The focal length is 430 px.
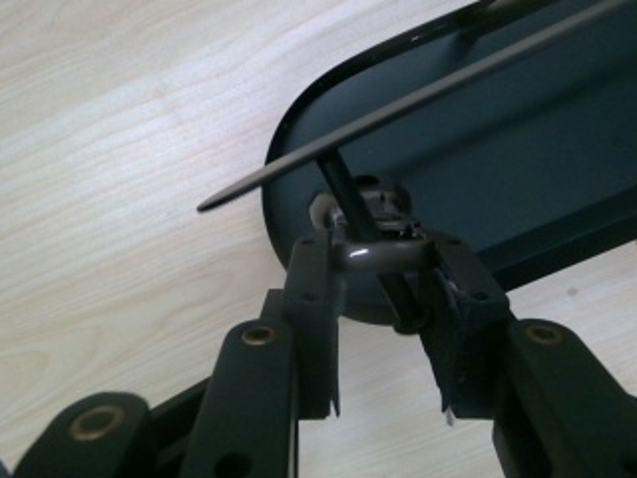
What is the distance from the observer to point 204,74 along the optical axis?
0.246 m

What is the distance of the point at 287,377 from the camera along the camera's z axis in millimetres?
62

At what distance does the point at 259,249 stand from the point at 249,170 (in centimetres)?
4.9

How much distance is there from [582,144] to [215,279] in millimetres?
237

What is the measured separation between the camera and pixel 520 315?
0.278m

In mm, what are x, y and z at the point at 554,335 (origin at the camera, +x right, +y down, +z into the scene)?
(39, 16, 69)

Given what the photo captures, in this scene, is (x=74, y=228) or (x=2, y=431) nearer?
(x=74, y=228)

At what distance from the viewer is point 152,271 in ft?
0.897

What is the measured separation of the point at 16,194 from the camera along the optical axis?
0.860 feet

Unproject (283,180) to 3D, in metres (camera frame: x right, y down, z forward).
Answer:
(-0.020, -0.035, 0.256)

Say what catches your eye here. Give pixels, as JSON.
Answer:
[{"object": "small dark ring", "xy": [373, 251]}]

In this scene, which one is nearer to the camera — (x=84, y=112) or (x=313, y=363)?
(x=313, y=363)

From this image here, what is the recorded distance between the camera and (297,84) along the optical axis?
0.247 meters

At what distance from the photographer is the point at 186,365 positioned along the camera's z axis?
0.948ft

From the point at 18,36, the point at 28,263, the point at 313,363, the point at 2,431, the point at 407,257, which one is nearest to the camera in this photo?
the point at 313,363

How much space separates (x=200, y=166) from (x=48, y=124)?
0.289ft

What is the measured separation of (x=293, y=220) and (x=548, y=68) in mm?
170

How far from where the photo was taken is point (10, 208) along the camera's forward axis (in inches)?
10.41
